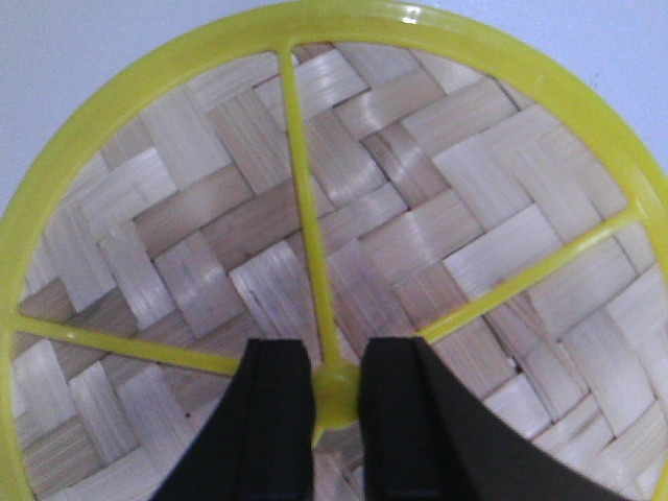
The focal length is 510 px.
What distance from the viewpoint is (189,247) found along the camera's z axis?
140 millimetres

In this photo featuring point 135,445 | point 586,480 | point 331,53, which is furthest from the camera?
point 331,53

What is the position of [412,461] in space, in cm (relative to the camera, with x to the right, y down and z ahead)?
(1.3, 3.5, 8.0)

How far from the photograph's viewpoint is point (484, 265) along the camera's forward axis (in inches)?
5.43

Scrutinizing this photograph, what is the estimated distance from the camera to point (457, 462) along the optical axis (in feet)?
0.240

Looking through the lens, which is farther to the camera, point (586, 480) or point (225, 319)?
point (225, 319)

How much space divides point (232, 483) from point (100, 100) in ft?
0.390

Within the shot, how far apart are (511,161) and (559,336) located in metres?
0.050

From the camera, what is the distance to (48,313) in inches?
5.57

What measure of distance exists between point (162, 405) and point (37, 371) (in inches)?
1.49

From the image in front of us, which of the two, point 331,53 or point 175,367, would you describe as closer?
point 175,367

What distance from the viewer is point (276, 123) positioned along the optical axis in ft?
0.477

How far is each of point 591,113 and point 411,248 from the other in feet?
0.229

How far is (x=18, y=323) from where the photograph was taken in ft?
0.468

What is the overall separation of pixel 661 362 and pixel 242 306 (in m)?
0.115

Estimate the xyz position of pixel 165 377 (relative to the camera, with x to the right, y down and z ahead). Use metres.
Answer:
(-0.042, 0.035, 0.132)

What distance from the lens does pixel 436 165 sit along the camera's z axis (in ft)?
0.478

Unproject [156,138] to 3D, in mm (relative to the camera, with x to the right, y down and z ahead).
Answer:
(-50, -29, 149)

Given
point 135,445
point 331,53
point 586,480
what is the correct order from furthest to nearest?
1. point 331,53
2. point 135,445
3. point 586,480

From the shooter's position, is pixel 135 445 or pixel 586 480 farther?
pixel 135 445

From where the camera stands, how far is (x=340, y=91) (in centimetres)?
15.0

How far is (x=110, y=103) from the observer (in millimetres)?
150

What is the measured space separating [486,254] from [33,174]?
0.422ft
